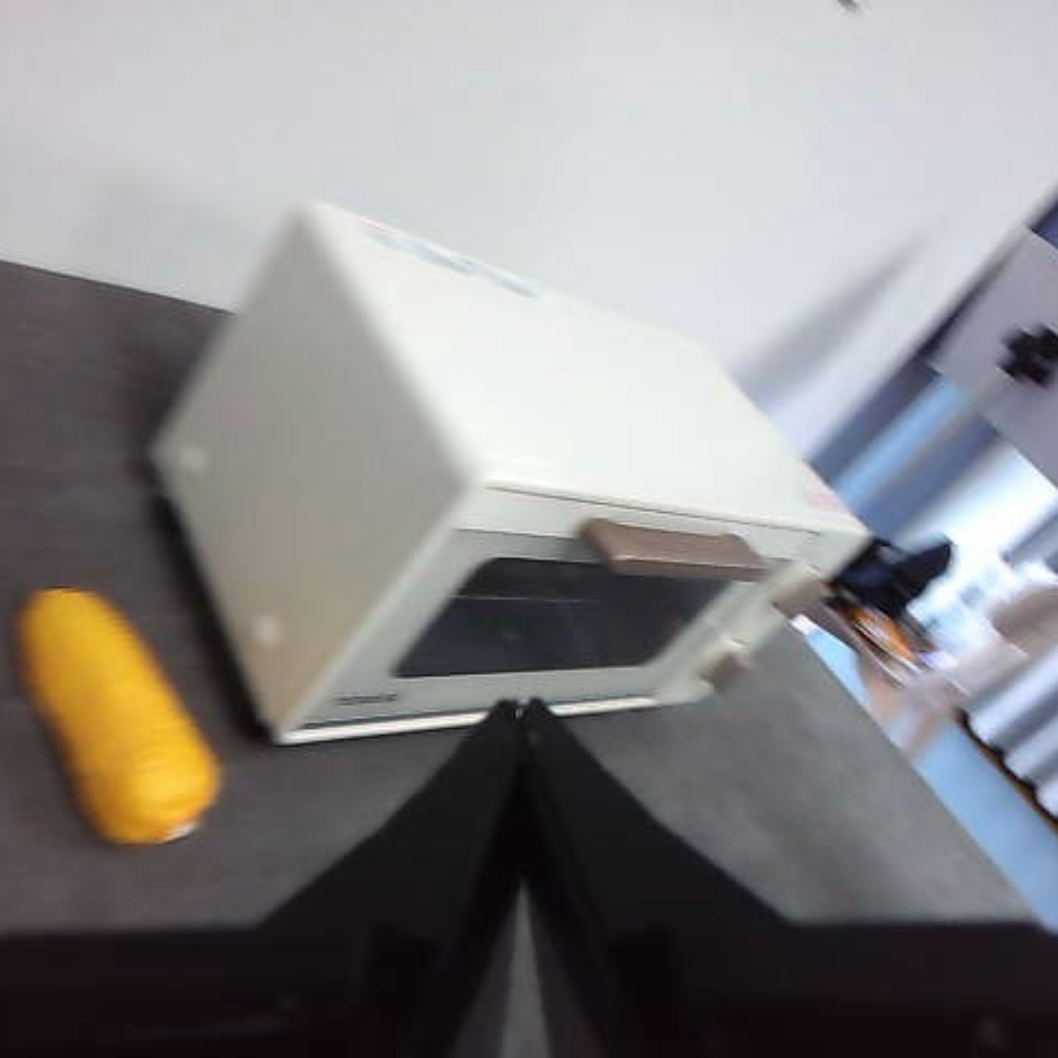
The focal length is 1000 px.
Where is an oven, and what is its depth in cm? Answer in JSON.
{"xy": [461, 508], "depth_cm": 40.8}
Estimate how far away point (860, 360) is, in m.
1.435
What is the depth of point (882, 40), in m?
0.960
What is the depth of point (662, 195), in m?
0.970
